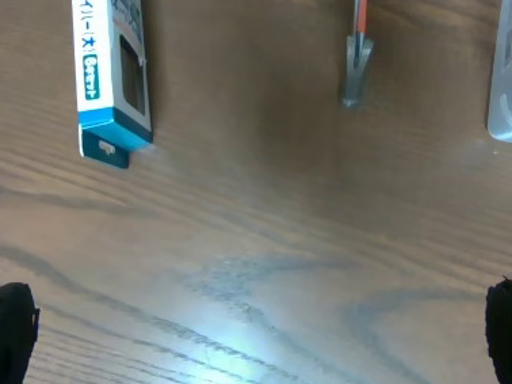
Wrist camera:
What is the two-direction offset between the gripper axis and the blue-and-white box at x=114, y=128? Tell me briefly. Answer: Go 0.091 meters left and 0.032 meters down.
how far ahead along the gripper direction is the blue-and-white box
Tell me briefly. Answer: 0.166 meters along the approach axis.
